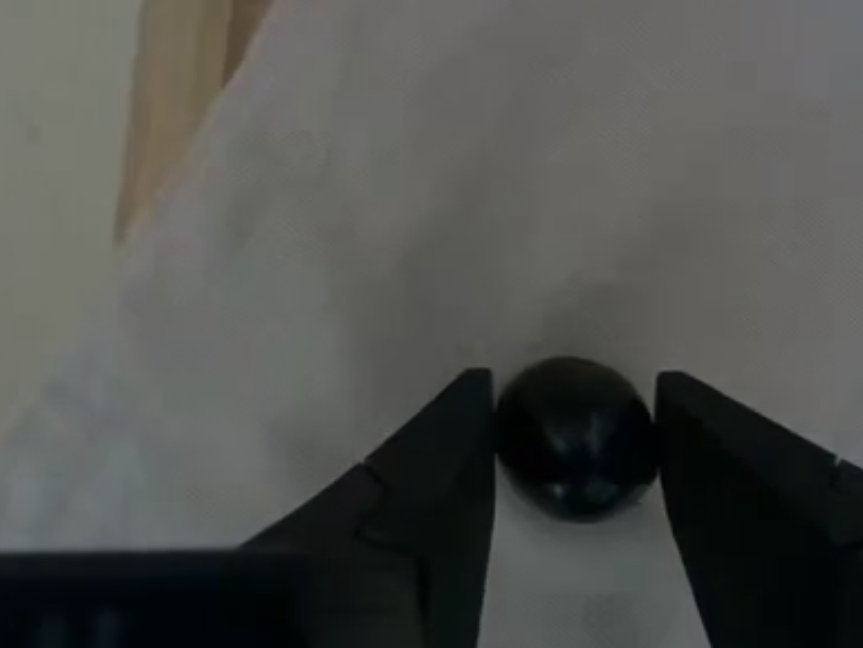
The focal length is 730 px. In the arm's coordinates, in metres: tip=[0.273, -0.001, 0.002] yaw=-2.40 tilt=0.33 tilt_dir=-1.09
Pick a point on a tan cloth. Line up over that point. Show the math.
Tan cloth: at (763, 131)
Going straight down, the gripper lands at: (579, 411)
Offset right in the picture ~ 0.029 m
Offset up in the picture ~ 0.042 m
Picture right, in the arm's axes = (cos(yaw), sin(yaw)) = (cos(-2.40), sin(-2.40)) = (-0.737, -0.675)
Picture up, in the arm's axes = (-sin(yaw), cos(yaw)) = (0.675, -0.737)
Move = offset right * picture right + offset up * picture up = 0.029 * (-0.737, -0.675) + 0.042 * (0.675, -0.737) = (0.007, -0.051) m
Goal = tip + move = (0.273, -0.001) + (0.007, -0.051) = (0.280, -0.052) m
Distance to move = sqrt(0.007**2 + (-0.051)**2) = 0.051 m
Lined up to begin with (within 0.02 m)? 0.051 >= 0.02, so no
